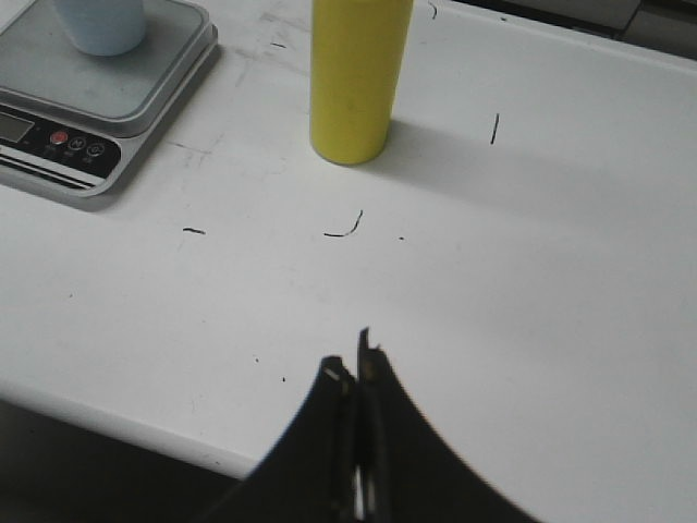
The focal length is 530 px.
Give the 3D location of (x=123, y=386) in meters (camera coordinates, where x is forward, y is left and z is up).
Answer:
(0.318, 0.130, -0.081)

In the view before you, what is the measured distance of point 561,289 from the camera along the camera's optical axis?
1.239 ft

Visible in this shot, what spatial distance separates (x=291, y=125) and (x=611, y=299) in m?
0.275

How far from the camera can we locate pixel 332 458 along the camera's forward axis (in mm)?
75

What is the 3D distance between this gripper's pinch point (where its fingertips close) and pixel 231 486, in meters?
0.220

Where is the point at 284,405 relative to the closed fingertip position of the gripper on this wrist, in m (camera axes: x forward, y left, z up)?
(0.203, 0.039, -0.061)

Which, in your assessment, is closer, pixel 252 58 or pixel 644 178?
pixel 644 178

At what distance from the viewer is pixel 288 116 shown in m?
0.448

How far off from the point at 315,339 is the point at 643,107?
1.217 feet

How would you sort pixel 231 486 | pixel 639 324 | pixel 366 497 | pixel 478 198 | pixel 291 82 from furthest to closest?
1. pixel 291 82
2. pixel 478 198
3. pixel 639 324
4. pixel 231 486
5. pixel 366 497

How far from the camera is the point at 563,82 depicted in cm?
49.7

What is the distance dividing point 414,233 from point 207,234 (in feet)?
0.489

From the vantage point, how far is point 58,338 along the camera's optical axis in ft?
1.082

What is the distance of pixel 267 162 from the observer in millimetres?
419

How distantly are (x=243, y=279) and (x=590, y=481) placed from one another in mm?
243

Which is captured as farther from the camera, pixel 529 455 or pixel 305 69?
pixel 305 69

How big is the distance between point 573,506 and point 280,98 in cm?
36.2

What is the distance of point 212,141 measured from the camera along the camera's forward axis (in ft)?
1.397

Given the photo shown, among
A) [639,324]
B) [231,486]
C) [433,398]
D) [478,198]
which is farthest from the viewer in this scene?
[478,198]

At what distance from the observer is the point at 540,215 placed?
0.412 meters

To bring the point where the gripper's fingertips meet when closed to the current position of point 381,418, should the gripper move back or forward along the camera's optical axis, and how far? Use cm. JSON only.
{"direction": "back", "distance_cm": 3.2}

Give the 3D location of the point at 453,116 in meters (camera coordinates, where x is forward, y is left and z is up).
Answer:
(0.463, -0.093, 0.114)

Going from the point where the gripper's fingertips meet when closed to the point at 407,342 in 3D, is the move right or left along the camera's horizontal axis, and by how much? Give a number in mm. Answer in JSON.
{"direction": "right", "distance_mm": 38}

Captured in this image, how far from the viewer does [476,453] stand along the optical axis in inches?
12.30

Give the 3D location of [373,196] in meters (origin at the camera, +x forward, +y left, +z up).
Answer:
(0.409, -0.021, 0.040)

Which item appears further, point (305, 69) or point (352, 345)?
point (305, 69)

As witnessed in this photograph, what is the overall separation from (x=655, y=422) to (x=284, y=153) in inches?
12.35
